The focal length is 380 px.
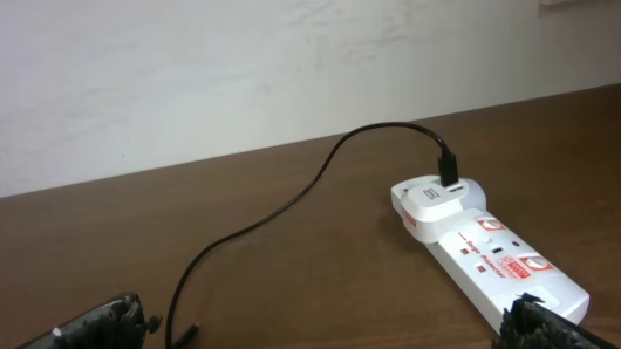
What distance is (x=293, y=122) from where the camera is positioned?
0.616m

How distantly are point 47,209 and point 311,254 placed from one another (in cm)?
47.1

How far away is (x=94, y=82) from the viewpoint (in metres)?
0.588

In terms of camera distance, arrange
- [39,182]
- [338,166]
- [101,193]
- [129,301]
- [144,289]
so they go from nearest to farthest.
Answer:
[129,301] < [144,289] < [338,166] < [101,193] < [39,182]

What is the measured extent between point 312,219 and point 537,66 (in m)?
0.432

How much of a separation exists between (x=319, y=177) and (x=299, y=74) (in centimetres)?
17.1

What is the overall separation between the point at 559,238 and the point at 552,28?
0.371m

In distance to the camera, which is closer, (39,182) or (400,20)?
(400,20)

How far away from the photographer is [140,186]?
0.606 meters

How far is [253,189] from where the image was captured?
526 millimetres

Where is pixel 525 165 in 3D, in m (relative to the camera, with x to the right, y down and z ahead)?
(0.256, -0.010, 0.438)

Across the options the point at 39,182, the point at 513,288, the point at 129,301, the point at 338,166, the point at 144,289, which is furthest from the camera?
the point at 39,182

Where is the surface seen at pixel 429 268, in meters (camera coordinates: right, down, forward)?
(0.105, 0.083, 0.331)

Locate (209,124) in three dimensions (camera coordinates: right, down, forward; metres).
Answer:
(-0.162, -0.080, 0.620)

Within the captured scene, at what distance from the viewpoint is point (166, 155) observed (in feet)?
2.117

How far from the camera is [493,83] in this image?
0.583 meters

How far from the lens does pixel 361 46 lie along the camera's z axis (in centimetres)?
55.9

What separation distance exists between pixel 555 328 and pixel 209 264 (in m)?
0.369

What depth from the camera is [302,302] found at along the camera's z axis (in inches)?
12.95

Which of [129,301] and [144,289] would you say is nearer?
[129,301]

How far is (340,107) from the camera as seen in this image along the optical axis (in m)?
0.604

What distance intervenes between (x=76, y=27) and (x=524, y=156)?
63.1 cm

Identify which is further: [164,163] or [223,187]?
[164,163]
